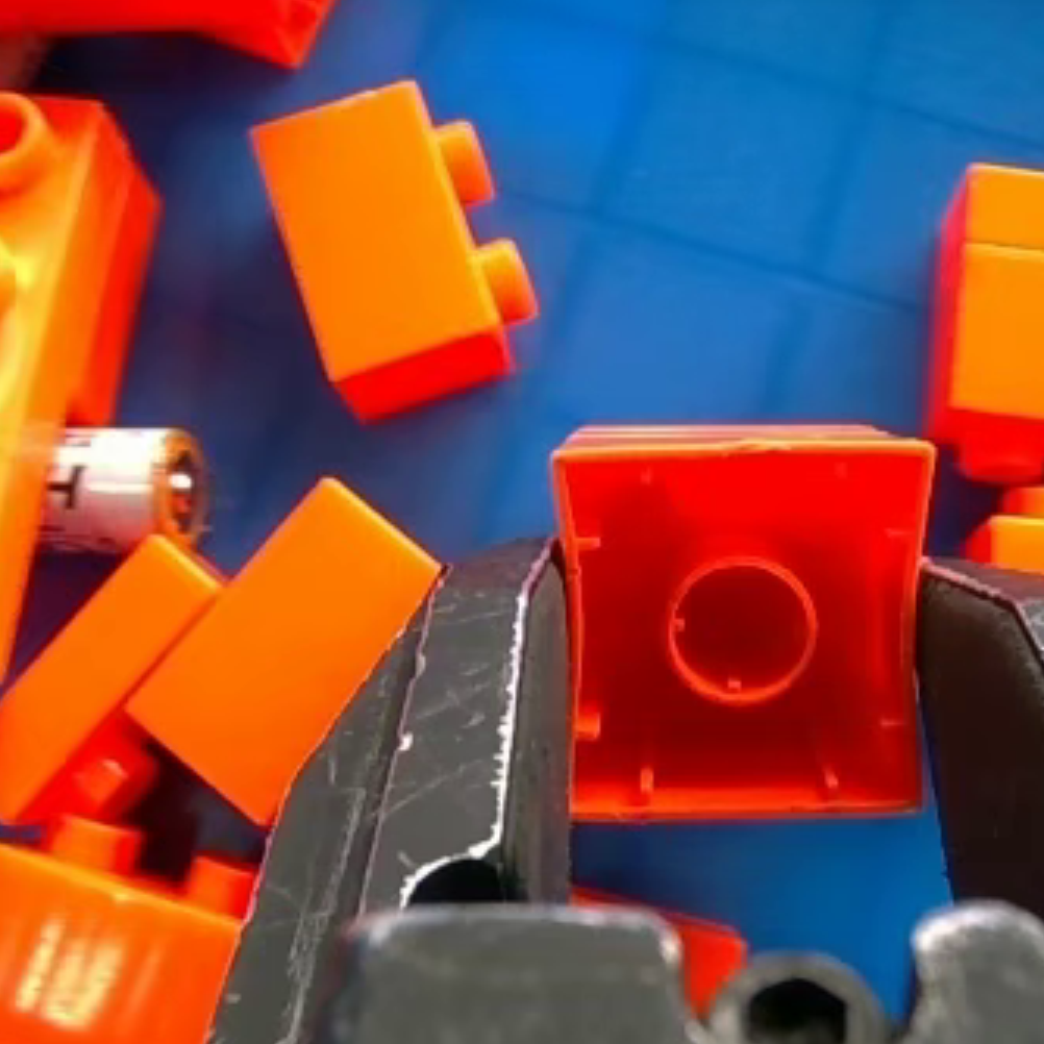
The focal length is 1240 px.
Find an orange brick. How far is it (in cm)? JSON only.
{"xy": [279, 654], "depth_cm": 11.6}
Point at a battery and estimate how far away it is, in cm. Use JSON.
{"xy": [126, 486], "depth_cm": 11.9}
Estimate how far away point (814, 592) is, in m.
0.104
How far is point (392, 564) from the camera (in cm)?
11.8
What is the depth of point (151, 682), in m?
0.115
